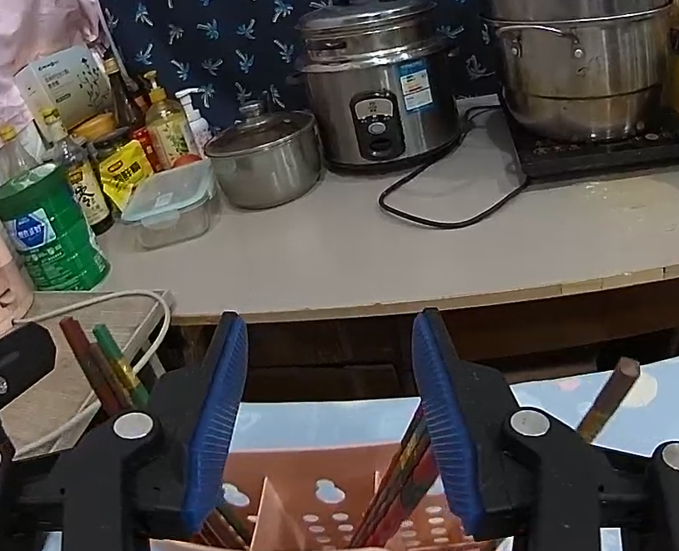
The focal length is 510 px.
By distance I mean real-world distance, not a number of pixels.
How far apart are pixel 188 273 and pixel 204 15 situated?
2.050ft

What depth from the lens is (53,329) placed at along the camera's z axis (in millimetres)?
585

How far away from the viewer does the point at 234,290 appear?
627 millimetres

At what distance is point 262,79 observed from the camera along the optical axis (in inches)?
42.04

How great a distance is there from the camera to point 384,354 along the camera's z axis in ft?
2.439

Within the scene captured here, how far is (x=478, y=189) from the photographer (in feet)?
2.288

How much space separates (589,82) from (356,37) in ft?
1.109

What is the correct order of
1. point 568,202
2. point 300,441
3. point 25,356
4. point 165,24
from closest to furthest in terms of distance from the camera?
point 25,356 < point 300,441 < point 568,202 < point 165,24

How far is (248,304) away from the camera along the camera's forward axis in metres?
0.597

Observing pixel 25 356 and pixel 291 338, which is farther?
pixel 291 338

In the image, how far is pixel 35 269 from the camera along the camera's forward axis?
0.661 metres

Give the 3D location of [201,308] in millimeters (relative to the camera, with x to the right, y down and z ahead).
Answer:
(-166, 42, 611)

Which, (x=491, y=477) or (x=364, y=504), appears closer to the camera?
(x=491, y=477)

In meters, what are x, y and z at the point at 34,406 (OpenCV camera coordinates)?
(-0.314, 0.148, 0.462)

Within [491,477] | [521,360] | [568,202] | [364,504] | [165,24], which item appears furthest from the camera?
[165,24]

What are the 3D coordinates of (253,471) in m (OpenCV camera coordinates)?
(-0.048, 0.113, 0.279)

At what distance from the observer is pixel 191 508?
0.236 feet

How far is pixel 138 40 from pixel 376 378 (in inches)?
35.39

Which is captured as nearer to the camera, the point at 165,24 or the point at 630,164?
the point at 630,164

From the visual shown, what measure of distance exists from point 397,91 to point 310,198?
0.215 metres

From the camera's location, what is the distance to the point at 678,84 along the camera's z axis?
2.113ft

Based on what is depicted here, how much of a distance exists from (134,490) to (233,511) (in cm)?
25.1

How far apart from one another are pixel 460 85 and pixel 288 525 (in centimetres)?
89.5
